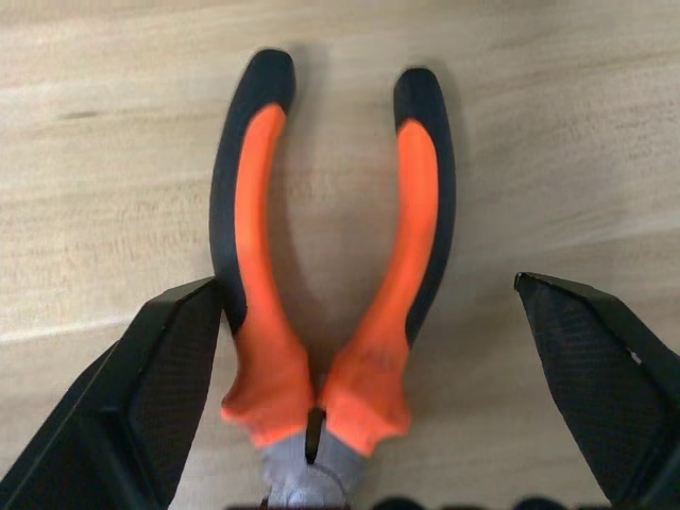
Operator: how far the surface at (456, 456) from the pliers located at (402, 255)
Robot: 5.3 cm
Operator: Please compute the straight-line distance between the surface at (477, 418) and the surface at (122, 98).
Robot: 12.8 cm
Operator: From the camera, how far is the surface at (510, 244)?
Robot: 11.4 cm
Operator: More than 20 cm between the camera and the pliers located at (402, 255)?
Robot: no
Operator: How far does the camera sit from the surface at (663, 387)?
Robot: 6.2 cm
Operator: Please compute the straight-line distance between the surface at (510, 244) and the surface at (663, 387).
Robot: 5.7 cm
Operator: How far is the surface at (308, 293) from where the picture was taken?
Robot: 11.0 cm
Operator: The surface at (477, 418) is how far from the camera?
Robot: 10.6 cm
